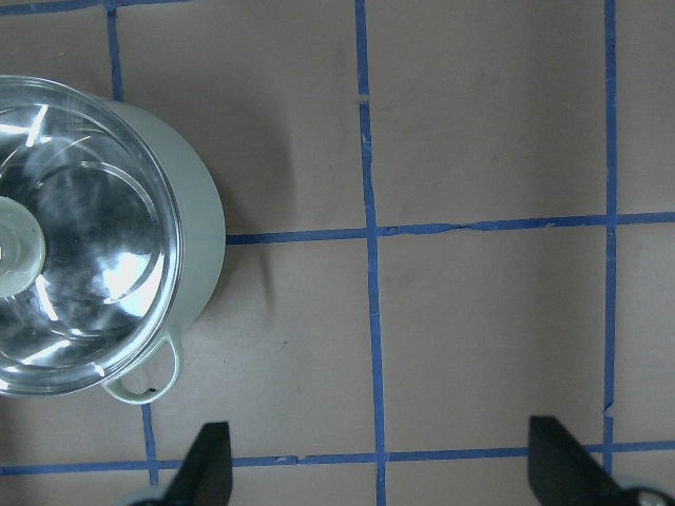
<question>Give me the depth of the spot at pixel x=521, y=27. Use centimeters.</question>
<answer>45.9cm</answer>
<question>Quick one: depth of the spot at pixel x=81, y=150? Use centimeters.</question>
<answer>43.0cm</answer>
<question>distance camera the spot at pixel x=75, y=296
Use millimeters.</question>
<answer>442mm</answer>
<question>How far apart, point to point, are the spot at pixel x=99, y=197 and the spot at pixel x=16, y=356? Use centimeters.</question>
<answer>15.1cm</answer>
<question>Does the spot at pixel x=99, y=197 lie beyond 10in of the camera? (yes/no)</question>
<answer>yes</answer>
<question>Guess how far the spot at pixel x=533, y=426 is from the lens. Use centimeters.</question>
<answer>14.0cm</answer>
